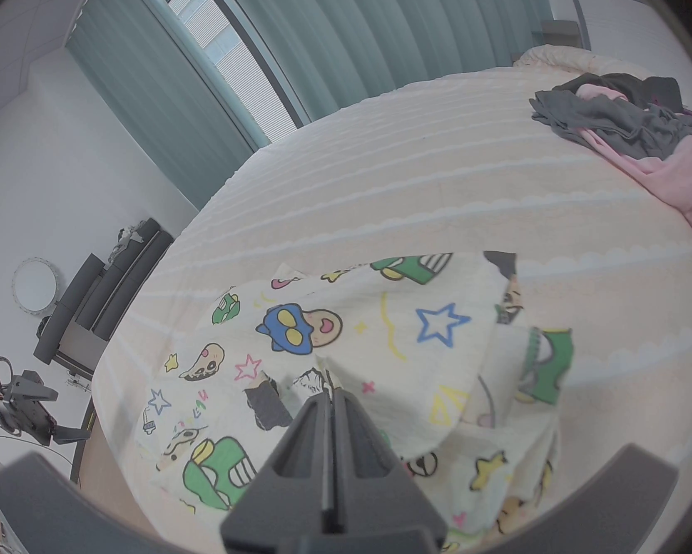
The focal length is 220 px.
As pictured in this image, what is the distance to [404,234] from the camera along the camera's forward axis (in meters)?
0.202

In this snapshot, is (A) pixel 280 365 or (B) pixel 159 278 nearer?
(A) pixel 280 365

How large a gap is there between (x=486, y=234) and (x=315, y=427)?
0.184 meters

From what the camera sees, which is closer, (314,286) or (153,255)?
(314,286)

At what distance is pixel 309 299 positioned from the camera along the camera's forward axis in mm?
138

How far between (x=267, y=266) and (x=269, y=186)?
0.329 m

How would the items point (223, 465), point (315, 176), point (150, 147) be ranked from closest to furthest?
point (223, 465) < point (315, 176) < point (150, 147)

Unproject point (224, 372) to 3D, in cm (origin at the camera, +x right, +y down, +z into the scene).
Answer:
(-8.9, 7.0, 13.6)

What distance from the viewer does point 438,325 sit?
9.5cm

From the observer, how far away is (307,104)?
1204 millimetres

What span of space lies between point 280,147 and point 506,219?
98.2cm

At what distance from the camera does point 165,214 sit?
169.5cm

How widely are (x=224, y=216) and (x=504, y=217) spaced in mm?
602

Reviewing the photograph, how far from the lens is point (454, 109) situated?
378mm

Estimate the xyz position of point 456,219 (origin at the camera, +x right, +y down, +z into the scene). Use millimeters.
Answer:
(102, -52, 187)

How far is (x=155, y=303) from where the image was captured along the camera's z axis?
15.20 inches

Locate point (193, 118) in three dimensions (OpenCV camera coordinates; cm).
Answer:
(-117.9, -128.2, 122.6)

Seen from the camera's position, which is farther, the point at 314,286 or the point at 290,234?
the point at 290,234

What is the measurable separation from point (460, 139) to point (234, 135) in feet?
5.690

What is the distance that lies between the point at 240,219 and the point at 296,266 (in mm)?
294

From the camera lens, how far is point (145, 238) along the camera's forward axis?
4.928ft

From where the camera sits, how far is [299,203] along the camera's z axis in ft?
1.131

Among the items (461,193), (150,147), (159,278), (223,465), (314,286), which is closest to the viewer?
(223,465)
